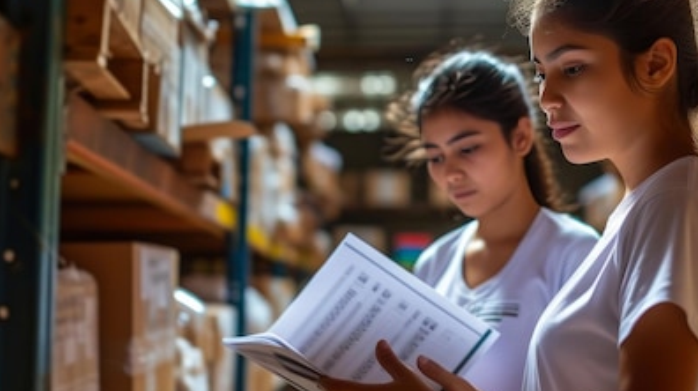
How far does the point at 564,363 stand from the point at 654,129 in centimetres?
31

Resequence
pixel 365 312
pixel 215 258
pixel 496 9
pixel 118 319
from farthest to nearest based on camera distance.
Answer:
pixel 496 9
pixel 215 258
pixel 118 319
pixel 365 312

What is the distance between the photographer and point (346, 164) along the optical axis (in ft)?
37.5

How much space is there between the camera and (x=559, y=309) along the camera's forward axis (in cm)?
131

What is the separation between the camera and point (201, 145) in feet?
7.91

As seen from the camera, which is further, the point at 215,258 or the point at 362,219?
the point at 362,219

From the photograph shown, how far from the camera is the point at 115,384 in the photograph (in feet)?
6.12

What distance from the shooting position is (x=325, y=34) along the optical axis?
9399 millimetres

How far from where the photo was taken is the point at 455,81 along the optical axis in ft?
6.79

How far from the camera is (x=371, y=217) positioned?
10.1 m

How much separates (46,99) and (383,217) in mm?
8923

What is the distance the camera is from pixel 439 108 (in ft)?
6.78

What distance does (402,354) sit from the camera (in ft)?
5.01

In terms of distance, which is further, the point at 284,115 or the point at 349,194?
the point at 349,194

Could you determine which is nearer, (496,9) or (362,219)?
(496,9)

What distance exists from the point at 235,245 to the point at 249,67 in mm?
596

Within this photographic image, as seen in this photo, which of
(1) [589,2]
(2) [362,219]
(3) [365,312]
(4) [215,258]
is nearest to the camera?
(1) [589,2]

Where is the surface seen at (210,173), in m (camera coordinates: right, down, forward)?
(-0.33, -0.05, 2.48)

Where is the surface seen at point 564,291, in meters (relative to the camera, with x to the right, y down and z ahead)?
(0.28, 0.12, 1.32)

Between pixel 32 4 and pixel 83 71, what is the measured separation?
0.13 m

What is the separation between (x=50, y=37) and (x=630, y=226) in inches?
28.0

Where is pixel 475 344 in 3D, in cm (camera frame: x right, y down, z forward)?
(19, 22, 152)

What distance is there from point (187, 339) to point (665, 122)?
1.60 m
